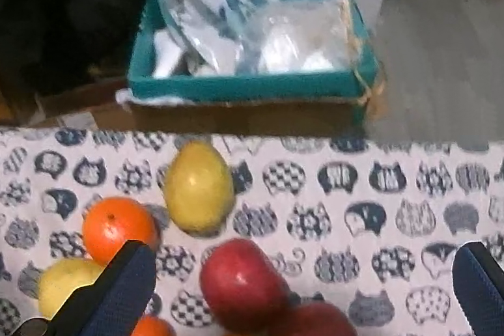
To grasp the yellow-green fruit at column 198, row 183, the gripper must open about 62 millimeters.
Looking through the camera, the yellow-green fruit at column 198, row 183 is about 330 millimeters away.
